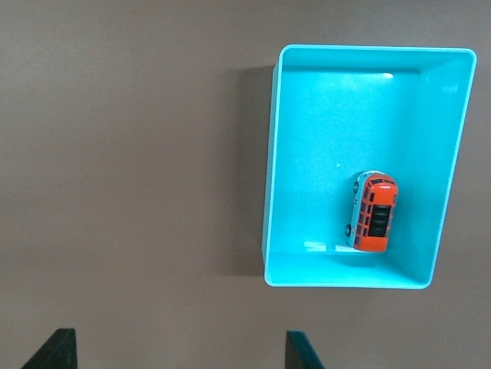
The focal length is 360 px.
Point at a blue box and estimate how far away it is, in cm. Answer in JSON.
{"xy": [356, 110], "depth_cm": 54.4}
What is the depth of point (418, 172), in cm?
53.4
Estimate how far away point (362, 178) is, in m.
0.549
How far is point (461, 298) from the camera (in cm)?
62.4
